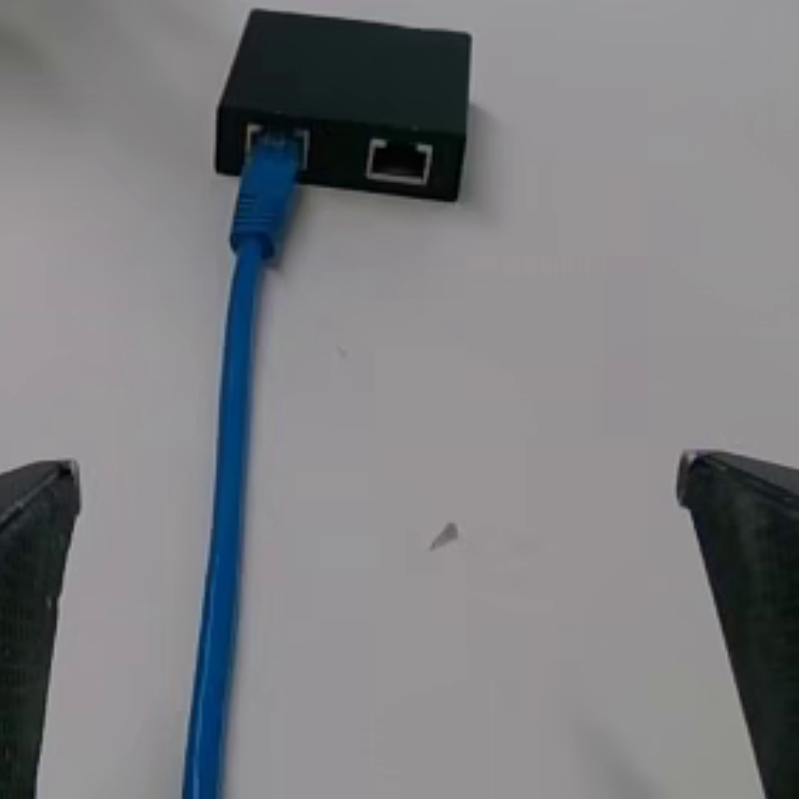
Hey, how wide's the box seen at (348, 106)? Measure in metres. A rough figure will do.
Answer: 0.05
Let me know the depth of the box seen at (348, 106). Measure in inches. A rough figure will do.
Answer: 10
